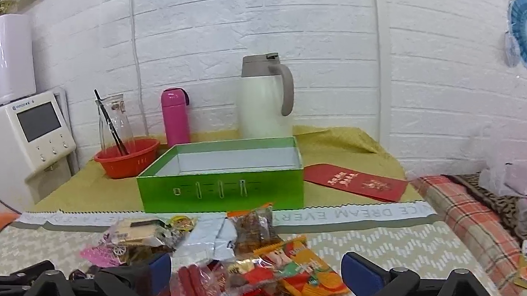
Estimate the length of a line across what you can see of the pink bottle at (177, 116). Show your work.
Physical size ≈ 6.4 cm
Edges: (162, 118), (188, 115)
Apparent size = √((188 - 162)² + (118 - 115)²) = 26 px
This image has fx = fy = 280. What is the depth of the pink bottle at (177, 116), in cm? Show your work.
Depth = focal length × physical size / apparent size = 280 × 6.4 / 26 = 68.9 cm
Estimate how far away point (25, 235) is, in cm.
39.9
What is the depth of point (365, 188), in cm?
48.2
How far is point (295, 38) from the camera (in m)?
0.64
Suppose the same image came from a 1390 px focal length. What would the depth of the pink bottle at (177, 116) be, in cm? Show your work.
Depth = focal length × physical size / apparent size = 1390 × 6.4 / 26 = 342.2 cm
